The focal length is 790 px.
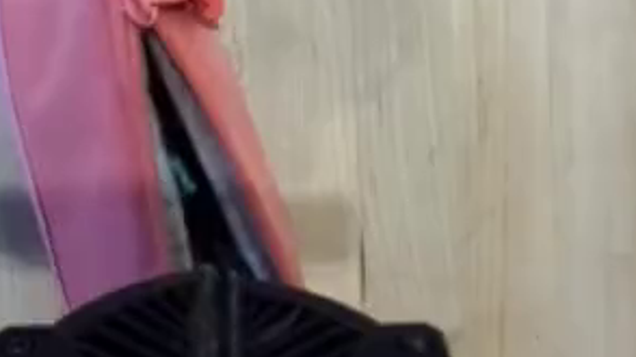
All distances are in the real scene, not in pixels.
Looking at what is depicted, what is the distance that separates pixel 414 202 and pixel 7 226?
175mm

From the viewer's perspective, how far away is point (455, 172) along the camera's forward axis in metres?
0.363

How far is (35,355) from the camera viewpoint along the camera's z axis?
0.154 metres

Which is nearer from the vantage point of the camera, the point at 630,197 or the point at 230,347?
the point at 230,347

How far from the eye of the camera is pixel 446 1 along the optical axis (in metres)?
0.361

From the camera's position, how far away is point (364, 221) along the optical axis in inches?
13.83

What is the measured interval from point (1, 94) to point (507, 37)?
22.0 cm

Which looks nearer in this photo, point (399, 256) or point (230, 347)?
point (230, 347)

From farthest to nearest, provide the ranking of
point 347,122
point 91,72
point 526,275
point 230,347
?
point 526,275 → point 347,122 → point 91,72 → point 230,347

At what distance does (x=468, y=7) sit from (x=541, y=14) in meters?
0.035

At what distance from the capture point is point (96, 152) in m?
0.236

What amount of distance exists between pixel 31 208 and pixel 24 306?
0.132 ft

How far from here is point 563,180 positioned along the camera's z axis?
0.379m

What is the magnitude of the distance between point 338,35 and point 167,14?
125mm

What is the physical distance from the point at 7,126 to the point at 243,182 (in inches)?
4.85

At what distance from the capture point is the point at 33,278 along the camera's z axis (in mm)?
310

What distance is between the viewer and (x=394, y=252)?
35.6 cm

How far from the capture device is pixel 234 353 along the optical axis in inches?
6.42

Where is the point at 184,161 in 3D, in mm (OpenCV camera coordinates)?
(-42, -5, 245)

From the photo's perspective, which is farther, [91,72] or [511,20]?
[511,20]

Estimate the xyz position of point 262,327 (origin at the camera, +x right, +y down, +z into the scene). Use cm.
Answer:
(-1.2, 3.2, 16.9)

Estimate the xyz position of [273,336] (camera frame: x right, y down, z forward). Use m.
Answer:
(-0.010, 0.034, 0.167)

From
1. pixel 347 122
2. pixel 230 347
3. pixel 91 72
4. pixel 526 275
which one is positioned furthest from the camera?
pixel 526 275
